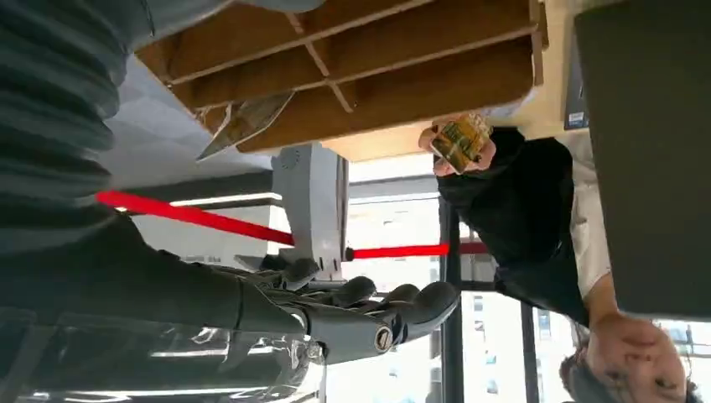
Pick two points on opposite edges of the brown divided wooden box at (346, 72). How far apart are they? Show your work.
True span ≈ 21.2 cm
Edges: (163, 82), (541, 62)
Apparent span = √((541 - 163)² + (82 - 62)²) = 379 px
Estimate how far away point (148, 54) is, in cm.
20.9
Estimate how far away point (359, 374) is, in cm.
380.5
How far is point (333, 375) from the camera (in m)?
3.910
